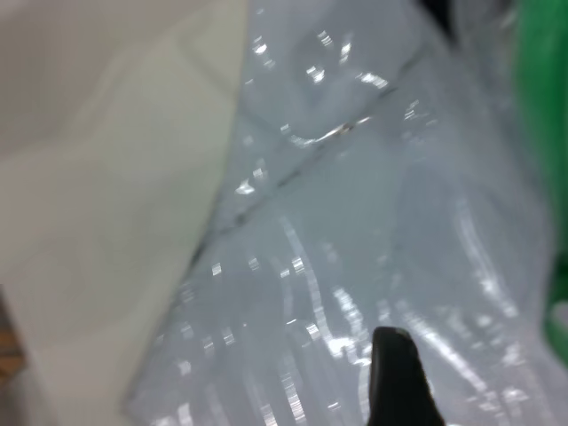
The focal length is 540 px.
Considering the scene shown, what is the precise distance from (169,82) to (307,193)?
122 millimetres

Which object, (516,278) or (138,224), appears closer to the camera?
(516,278)

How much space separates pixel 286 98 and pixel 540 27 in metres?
0.13

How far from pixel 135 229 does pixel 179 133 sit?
0.07 m

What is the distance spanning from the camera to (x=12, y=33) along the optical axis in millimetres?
407

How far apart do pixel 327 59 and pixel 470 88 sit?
0.08 m

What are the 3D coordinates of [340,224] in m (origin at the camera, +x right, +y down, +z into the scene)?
(0.032, 0.004, 0.282)

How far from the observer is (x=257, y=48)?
0.32m

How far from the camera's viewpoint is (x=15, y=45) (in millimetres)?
404

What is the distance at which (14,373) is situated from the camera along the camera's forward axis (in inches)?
13.89

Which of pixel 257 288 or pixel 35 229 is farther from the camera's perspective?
pixel 35 229

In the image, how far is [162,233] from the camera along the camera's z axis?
1.069 feet

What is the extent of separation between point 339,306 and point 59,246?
0.19 m

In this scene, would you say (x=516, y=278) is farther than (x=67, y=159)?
No

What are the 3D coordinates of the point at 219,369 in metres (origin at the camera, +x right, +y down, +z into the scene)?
(-0.032, 0.083, 0.296)

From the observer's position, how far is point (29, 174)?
377mm

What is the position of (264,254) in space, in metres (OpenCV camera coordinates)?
(-0.008, 0.020, 0.296)

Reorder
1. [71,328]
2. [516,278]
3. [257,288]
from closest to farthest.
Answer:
[516,278]
[257,288]
[71,328]

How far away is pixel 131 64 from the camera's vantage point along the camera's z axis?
35.7cm

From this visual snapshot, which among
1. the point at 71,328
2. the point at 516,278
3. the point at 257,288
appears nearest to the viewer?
the point at 516,278

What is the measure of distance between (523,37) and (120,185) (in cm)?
24.3

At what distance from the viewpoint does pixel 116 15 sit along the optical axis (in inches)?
14.54

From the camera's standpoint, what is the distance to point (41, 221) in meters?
0.37
